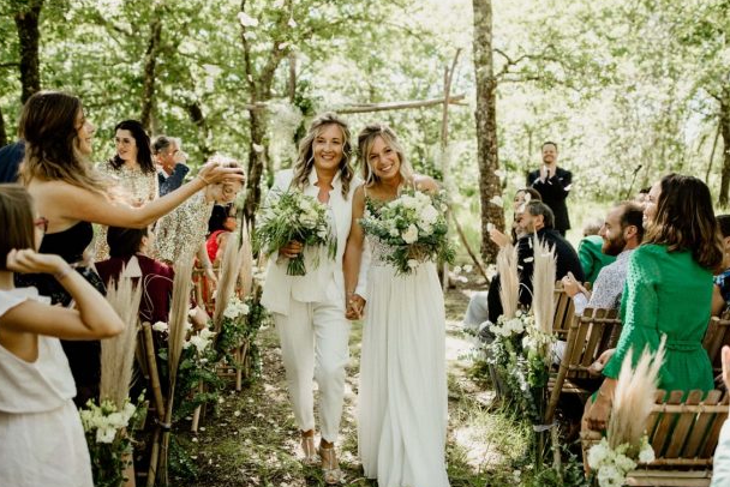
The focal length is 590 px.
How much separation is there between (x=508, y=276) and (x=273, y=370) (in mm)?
3222

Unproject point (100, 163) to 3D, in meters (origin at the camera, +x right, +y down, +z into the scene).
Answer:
(-2.83, -0.85, 6.34)

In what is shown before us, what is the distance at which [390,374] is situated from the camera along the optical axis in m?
4.22

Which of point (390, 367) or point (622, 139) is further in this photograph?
point (622, 139)

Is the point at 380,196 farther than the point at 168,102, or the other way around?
the point at 168,102

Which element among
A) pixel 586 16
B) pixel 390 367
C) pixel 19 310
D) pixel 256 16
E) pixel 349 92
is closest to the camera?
pixel 19 310

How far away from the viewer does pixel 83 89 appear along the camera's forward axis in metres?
17.3

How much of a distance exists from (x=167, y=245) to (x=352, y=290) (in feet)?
10.4

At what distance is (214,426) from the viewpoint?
5.37 metres

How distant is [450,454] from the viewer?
4875 mm

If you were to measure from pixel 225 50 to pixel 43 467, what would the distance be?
662 inches

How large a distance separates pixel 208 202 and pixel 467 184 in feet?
79.7

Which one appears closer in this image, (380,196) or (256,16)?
(380,196)

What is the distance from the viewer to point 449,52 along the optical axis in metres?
17.3

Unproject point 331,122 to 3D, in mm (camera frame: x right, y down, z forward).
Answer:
(-251, -917, 4532)

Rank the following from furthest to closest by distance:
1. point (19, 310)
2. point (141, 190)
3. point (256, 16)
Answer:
point (256, 16)
point (141, 190)
point (19, 310)

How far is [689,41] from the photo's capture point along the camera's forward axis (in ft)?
68.8

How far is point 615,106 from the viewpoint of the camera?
19374mm

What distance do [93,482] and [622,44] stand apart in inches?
811

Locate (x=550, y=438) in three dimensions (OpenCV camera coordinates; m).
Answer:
(1.41, 1.48, 4.52)

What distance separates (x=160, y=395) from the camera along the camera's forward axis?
3.86 meters

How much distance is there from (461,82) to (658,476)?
2462 cm

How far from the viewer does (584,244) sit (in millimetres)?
6412
